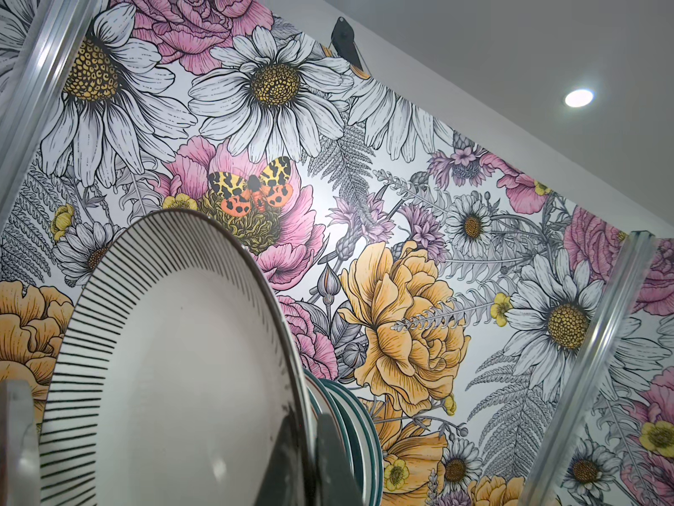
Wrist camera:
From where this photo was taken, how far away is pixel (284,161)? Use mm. 527 millimetres
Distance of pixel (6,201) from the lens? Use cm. 38.6 centimetres
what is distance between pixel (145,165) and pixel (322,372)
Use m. 0.476 metres
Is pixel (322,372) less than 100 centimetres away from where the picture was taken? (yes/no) yes
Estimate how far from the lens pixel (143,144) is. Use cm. 45.2 centimetres
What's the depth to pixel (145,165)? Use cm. 45.4 centimetres
